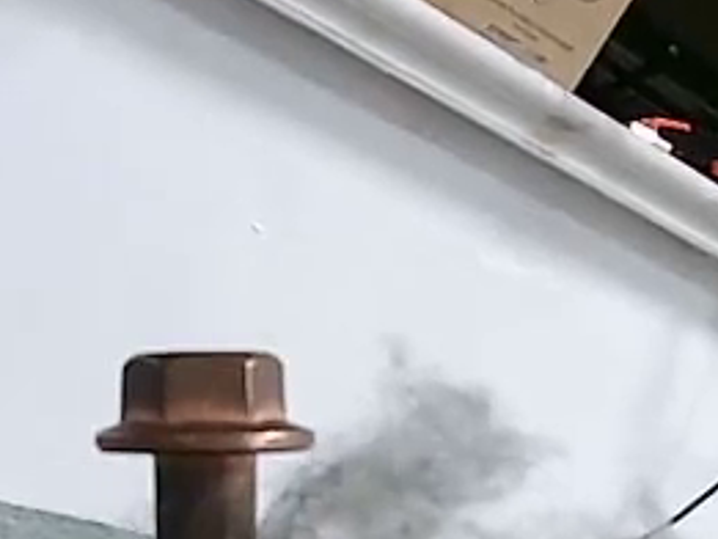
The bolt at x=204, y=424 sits eleven centimetres from the camera.
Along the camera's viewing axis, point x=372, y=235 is fifty-six centimetres out.
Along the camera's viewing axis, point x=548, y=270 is sixty-two centimetres out.
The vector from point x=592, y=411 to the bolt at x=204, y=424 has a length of fifty-nine centimetres.
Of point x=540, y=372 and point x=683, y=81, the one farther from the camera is point x=683, y=81.
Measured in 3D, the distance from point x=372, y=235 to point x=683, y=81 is twenty-seven centimetres.
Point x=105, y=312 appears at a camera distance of fifty centimetres.
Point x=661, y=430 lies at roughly seventy-one centimetres from the camera.
